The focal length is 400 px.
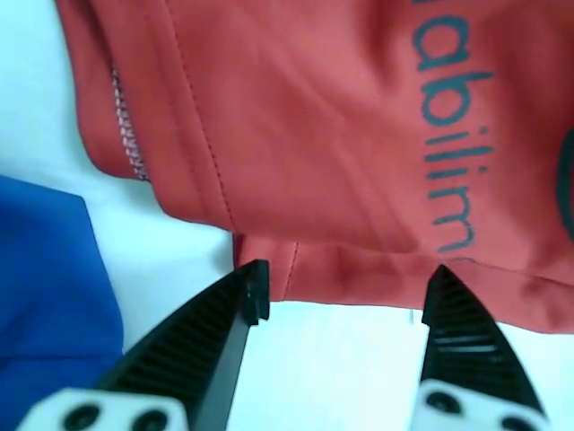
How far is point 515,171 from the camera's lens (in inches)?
4.96

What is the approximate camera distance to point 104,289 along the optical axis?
142 mm

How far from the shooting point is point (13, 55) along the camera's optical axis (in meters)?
0.113

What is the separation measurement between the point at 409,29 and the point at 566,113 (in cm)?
5.2

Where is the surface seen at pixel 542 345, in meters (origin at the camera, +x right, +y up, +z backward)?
(0.104, -0.052, -0.165)

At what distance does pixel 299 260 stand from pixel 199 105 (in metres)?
0.063

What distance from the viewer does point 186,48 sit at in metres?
0.108

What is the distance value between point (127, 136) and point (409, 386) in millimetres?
147

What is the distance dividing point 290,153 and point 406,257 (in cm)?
5.8

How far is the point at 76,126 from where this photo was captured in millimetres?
122

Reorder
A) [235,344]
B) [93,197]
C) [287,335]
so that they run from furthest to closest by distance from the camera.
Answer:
[287,335]
[93,197]
[235,344]

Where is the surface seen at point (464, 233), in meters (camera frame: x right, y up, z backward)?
(0.059, -0.006, -0.135)

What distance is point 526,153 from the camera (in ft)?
0.406

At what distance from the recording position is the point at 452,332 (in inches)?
3.70

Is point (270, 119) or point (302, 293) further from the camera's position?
point (302, 293)

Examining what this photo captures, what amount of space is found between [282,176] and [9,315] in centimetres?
10.0

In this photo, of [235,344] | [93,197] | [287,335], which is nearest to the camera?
[235,344]

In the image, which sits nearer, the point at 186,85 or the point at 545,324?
the point at 186,85

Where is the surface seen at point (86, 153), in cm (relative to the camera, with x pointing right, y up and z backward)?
(-5.9, 1.9, -12.0)

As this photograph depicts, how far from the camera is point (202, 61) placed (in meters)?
0.109

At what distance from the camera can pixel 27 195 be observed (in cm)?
12.4

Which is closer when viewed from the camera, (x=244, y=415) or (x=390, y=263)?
(x=390, y=263)

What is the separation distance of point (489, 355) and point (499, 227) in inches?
2.35
